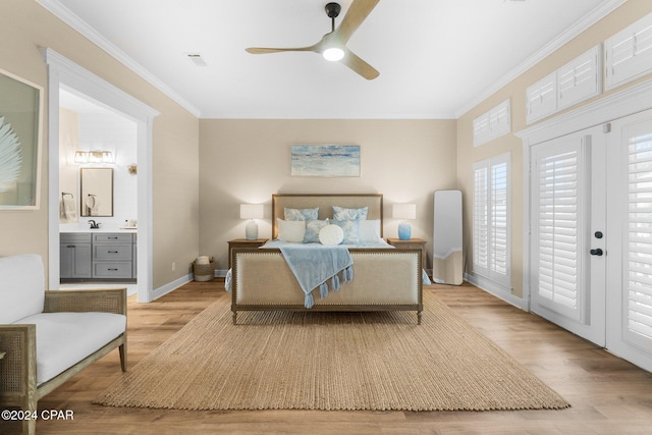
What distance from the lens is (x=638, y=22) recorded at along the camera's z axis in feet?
7.95

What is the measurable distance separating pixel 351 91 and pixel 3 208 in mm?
3958

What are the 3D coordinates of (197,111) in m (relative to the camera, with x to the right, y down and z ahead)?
(-2.21, -1.82, 5.59)

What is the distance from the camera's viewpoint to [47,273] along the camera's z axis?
2668mm

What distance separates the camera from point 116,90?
347 cm

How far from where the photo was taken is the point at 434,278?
210 inches

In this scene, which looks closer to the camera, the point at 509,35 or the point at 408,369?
the point at 408,369

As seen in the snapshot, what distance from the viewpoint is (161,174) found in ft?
14.7

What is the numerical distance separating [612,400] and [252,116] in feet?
18.5

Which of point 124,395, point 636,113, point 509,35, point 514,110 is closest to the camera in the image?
point 124,395

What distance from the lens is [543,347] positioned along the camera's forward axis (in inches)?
109

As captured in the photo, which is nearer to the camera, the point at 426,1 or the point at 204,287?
the point at 426,1

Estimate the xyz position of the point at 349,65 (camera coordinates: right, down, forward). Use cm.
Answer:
(22, -139, 299)

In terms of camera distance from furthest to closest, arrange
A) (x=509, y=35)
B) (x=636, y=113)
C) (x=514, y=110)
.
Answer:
(x=514, y=110), (x=509, y=35), (x=636, y=113)

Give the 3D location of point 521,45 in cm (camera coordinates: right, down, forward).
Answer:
(200, -177, 335)

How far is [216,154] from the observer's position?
227 inches

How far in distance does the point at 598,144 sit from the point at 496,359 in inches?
78.7

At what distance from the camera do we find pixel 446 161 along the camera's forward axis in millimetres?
5777

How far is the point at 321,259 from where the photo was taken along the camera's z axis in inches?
127

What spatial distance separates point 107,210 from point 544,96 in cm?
649

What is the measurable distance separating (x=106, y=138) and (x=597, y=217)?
6799mm

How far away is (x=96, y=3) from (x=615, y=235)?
4.61 metres
